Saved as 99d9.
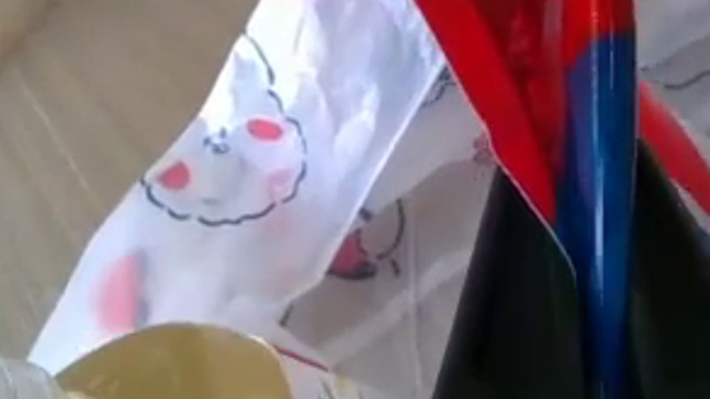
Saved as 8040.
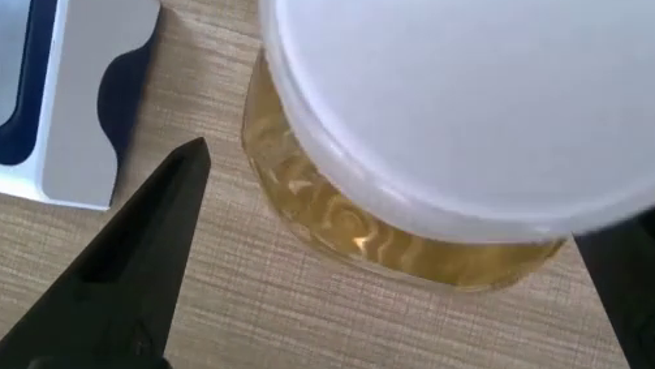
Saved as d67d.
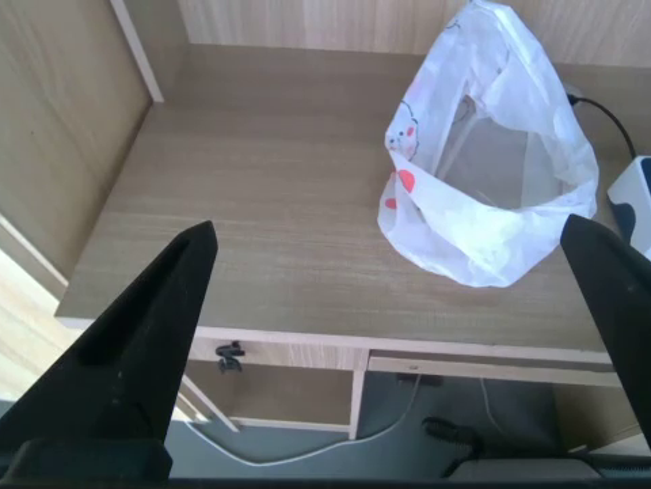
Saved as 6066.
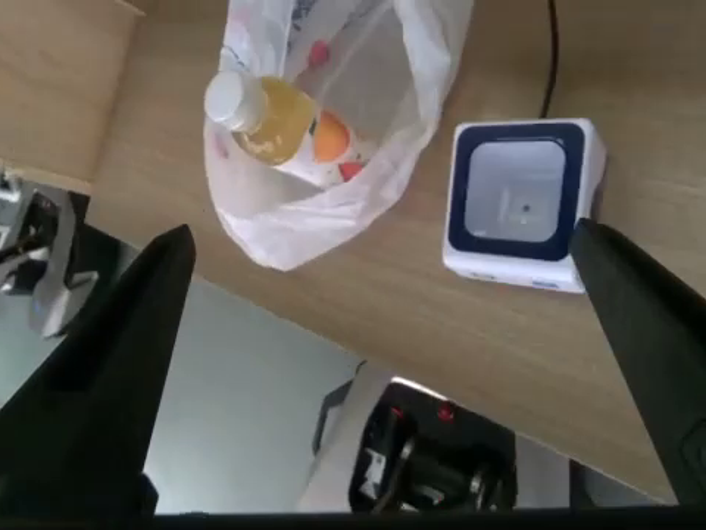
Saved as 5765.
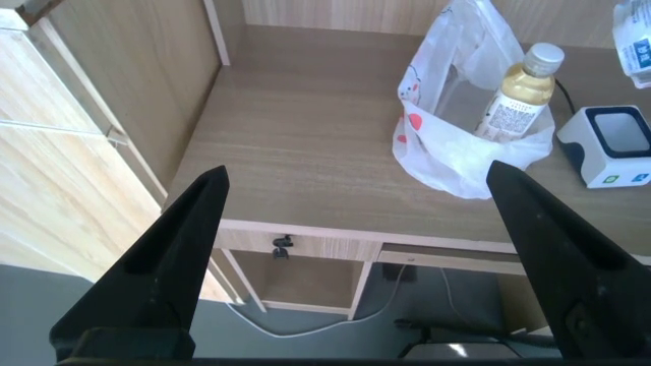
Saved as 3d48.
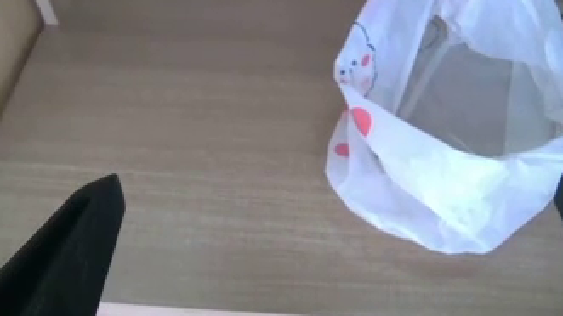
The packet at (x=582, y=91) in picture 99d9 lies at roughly 3 in from the camera.
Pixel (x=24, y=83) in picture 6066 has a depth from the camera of 25 in.
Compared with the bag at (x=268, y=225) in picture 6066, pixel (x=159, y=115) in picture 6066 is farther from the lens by 9 in.
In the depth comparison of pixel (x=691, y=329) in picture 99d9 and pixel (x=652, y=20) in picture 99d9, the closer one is pixel (x=691, y=329) in picture 99d9.
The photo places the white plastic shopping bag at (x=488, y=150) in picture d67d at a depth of 22 in.
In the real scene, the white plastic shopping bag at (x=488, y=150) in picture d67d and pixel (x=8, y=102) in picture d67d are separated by 20 in, point to point.
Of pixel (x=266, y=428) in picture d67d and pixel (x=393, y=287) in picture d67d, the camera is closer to pixel (x=393, y=287) in picture d67d.
